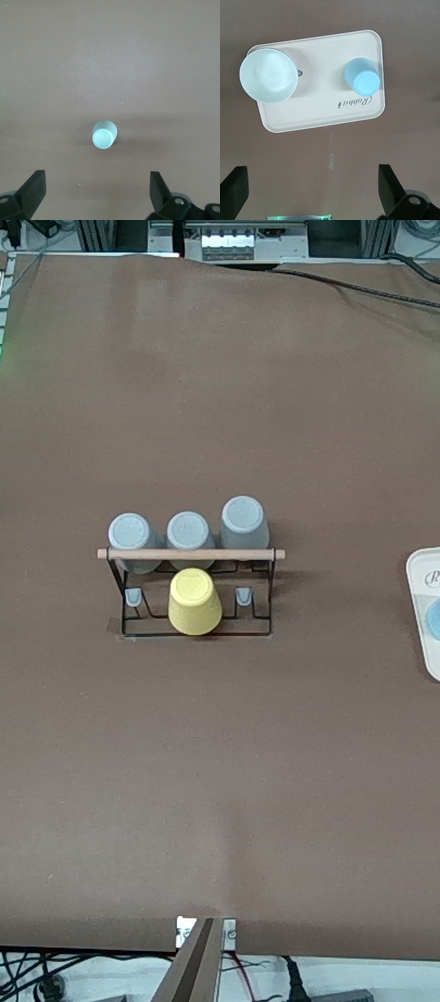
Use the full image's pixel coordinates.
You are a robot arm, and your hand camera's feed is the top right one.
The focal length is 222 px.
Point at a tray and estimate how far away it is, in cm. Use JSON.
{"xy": [315, 118], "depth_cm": 56.0}
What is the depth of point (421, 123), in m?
0.586
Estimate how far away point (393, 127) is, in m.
0.585
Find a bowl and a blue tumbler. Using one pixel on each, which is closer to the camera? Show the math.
Bowl: pixel (268, 76), depth ~ 50.2 cm
Blue tumbler: pixel (362, 77), depth ~ 44.4 cm
Compare the depths: 44.4 < 50.2
Closer: blue tumbler
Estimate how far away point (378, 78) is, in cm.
44.8
